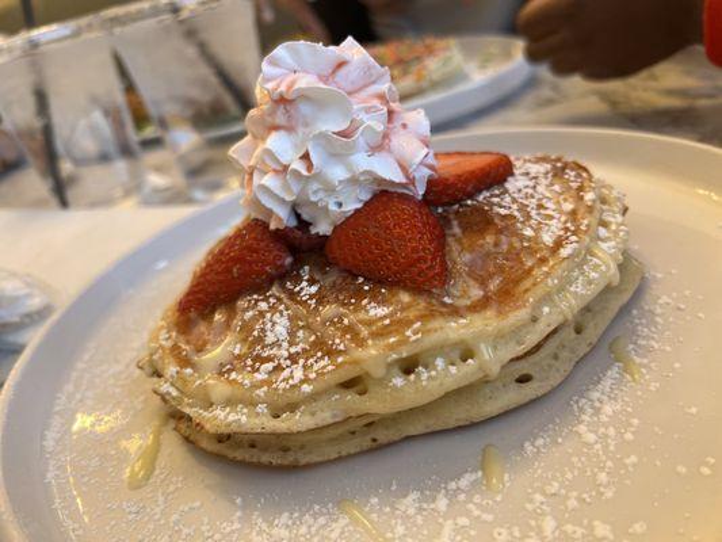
Width across the red strawberry near (392, 243), please. Measure in centimeters. Answer in a sentence.
Answer:
The true width of the red strawberry near (392, 243) is 3.1 cm.
Need the pancake bottom layer near (440, 409)'s length. Measure in centimeters. Answer in a sentence.
Answer:
End to end, the pancake bottom layer near (440, 409) spans about 12.2 cm.
How far is it from the red strawberry near (392, 243) over to the pancake bottom layer near (440, 409) in centimeters? Answer in a sentence.
Answer:
The distance separating the red strawberry near (392, 243) and the pancake bottom layer near (440, 409) is roughly 4.6 cm.
How far should the jaws open to grab the whipped cream swirl near (328, 138) in centimeters? Answer in a sentence.
Answer:
The whipped cream swirl near (328, 138) measures 5.4 cm across.
How far is the pancake bottom layer near (440, 409) from me, looking through this camera in centimeters? Answer in a sentence.
Answer:
In this image, the depth of the pancake bottom layer near (440, 409) is roughly 26.0 cm.
Looking at this picture, how long is the golden pancake near (397, 327) in centimeters? Answer in a sentence.
Answer:
Tip to tip, the golden pancake near (397, 327) measures about 12.8 cm.
Depth of the whipped cream swirl near (328, 138) from the viewer in centimeters? Answer in a sentence.
Answer:
The whipped cream swirl near (328, 138) lies at roughly 27.7 cm from the camera.
